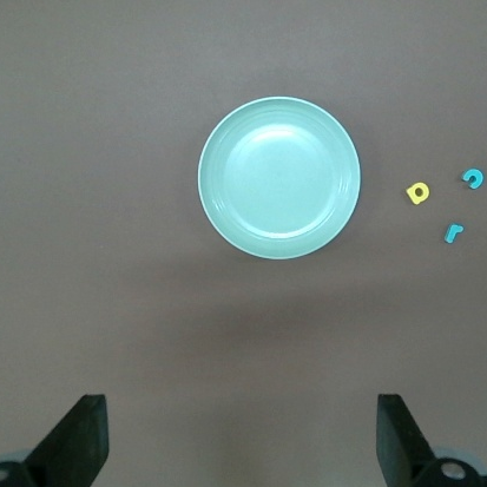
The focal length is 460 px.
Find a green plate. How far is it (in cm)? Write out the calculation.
Pixel: (277, 168)
Opposite edges: (198, 178), (359, 178)
Size in pixels = 359 − 198 = 161 px
Actual size ≈ 19.6 cm
Distance = focal length × actual size ÷ size in pixels = 460 × 19.6 ÷ 161 = 56.0 cm
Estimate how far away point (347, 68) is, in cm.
55.7
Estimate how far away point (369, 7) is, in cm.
54.4
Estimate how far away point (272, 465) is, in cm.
65.8
